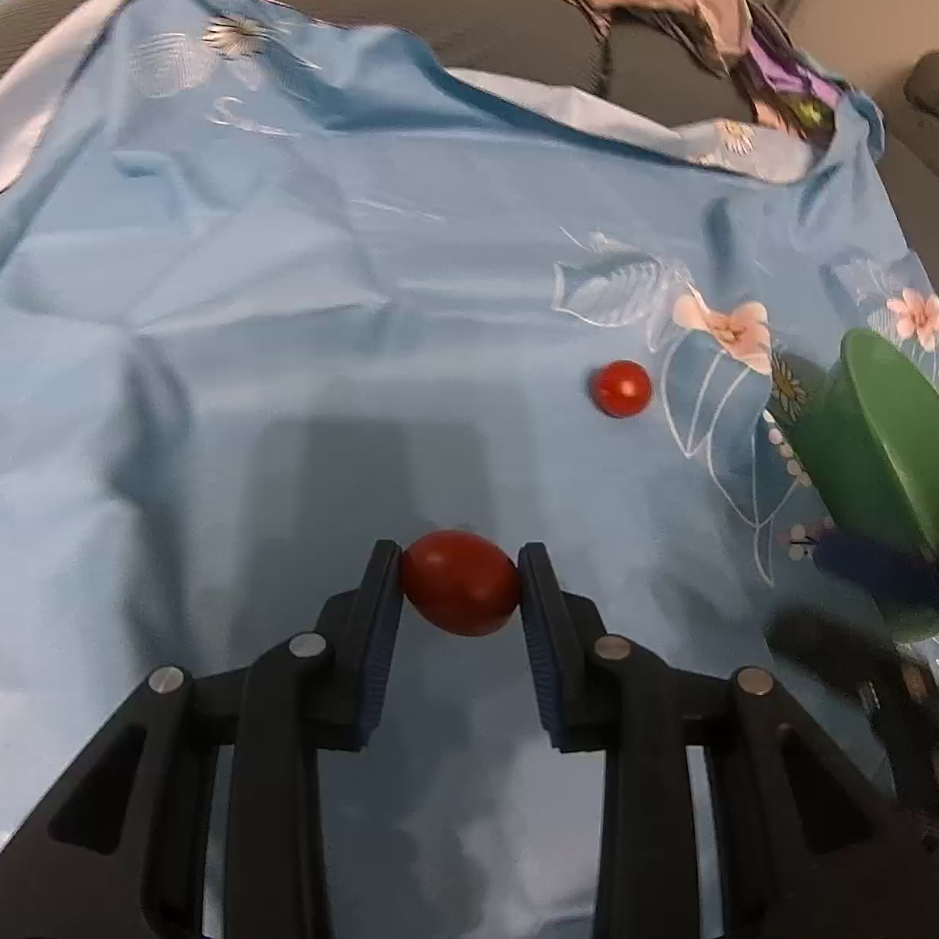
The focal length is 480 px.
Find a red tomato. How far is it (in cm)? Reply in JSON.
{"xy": [458, 579], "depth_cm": 10.6}
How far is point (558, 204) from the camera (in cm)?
33.5
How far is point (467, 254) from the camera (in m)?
0.234
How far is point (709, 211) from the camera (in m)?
0.418
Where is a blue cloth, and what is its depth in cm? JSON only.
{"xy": [290, 298], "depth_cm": 17.5}
